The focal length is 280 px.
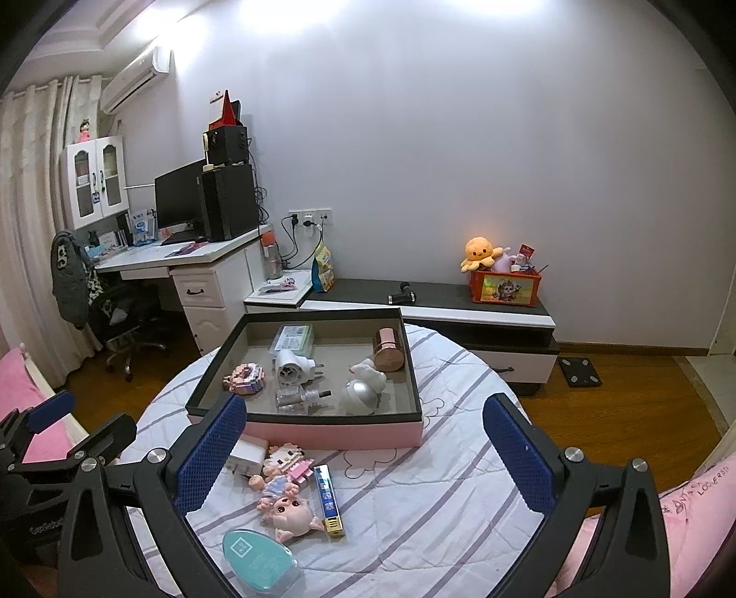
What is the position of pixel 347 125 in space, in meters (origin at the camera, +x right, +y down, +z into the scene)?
(-0.074, -0.931, 1.170)

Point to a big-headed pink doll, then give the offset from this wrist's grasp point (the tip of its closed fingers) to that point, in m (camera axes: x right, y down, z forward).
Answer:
(291, 508), offset (-0.065, 0.139, 0.079)

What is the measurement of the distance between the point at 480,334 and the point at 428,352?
0.831m

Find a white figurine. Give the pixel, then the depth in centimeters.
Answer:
(370, 370), 34.6 centimeters

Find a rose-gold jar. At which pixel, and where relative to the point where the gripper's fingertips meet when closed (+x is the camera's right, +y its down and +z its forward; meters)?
(390,350), offset (0.038, 0.013, 0.266)

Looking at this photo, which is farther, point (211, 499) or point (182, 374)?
point (182, 374)

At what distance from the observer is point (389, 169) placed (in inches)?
48.97

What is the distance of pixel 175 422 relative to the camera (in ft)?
1.052

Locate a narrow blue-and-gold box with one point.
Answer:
(327, 499)

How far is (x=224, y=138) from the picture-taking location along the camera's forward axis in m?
1.042

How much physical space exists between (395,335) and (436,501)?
251 mm

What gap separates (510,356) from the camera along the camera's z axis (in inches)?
44.87

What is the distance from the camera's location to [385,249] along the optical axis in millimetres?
1444

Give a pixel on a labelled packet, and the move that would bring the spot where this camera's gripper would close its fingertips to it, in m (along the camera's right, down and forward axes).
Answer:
[294, 338], offset (-0.111, 0.001, 0.317)

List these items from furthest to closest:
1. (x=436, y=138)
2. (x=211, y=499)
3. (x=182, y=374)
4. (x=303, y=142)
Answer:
(x=303, y=142), (x=436, y=138), (x=182, y=374), (x=211, y=499)

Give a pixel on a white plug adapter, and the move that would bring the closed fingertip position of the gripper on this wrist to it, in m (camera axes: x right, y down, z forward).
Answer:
[291,364], offset (-0.093, 0.027, 0.229)

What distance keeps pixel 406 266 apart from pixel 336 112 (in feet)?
2.935

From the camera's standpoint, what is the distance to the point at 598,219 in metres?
1.070

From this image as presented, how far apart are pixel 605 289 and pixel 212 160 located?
88.86 inches

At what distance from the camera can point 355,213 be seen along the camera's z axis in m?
1.388

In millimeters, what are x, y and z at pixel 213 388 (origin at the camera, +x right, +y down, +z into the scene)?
(-211, 104, 353)

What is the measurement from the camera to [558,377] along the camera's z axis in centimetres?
128.0

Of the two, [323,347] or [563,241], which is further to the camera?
[563,241]
